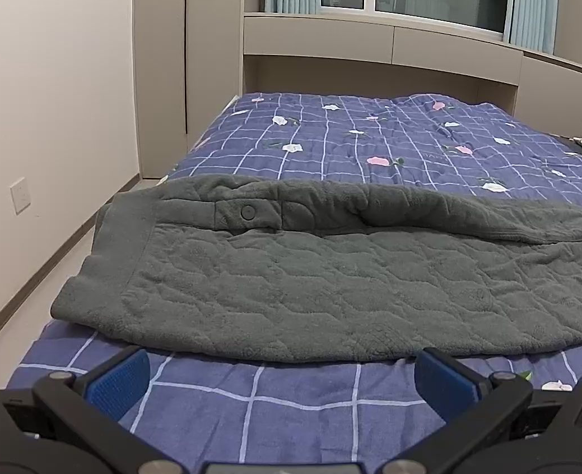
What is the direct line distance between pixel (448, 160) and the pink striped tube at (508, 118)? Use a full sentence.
The camera can't see the pink striped tube from here.
Where in the image do you see a bed, and how far from the camera (in mm)?
(363, 400), 258mm
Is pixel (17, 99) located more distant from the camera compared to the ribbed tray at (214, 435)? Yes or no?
This photo doesn't show any ribbed tray.
